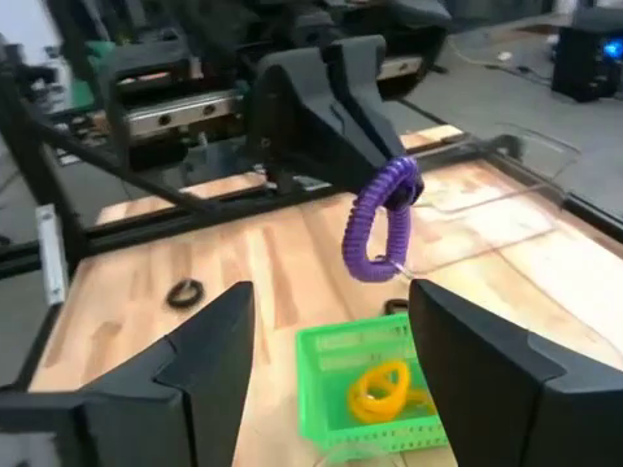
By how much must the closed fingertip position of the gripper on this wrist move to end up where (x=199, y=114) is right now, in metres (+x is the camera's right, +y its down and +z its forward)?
(-0.057, -0.069, 0.072)

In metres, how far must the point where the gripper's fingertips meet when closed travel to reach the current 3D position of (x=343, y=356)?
0.324

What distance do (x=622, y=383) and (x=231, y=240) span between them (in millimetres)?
639

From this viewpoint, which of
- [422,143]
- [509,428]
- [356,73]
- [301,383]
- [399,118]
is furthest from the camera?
[399,118]

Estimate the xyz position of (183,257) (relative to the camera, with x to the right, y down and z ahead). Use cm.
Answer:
(-19.9, 3.7, 65.3)

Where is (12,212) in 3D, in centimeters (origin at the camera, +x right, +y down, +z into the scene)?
(-215.3, -15.5, 295.9)

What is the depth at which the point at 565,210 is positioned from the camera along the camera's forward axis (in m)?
0.605

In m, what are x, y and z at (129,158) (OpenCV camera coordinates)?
(-0.077, -0.031, 0.175)

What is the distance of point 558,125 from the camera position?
2.982m

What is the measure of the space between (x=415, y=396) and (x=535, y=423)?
34.5 cm

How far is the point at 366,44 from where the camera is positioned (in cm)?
19.5

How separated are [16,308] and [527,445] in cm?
72.0

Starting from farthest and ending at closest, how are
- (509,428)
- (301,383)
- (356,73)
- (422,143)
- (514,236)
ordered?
(422,143) → (514,236) → (301,383) → (356,73) → (509,428)

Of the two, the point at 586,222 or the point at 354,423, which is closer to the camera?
the point at 354,423

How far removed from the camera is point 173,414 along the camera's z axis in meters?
0.052

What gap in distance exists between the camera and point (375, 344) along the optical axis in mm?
413

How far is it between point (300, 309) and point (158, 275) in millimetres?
238

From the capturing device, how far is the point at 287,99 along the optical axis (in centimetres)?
18.1

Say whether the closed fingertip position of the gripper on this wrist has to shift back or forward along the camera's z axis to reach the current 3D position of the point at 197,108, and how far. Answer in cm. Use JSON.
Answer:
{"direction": "forward", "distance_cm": 7.0}

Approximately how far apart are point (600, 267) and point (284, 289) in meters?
0.379

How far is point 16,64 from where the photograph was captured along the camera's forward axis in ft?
4.983

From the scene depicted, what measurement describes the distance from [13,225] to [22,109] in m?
2.717

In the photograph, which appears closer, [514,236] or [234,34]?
[234,34]

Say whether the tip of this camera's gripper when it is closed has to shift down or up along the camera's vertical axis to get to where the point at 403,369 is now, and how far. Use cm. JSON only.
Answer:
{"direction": "down", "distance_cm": 10.3}

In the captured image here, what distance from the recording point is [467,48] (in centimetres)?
487.0

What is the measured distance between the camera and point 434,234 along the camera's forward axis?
23.86 inches

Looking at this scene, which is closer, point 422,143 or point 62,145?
point 62,145
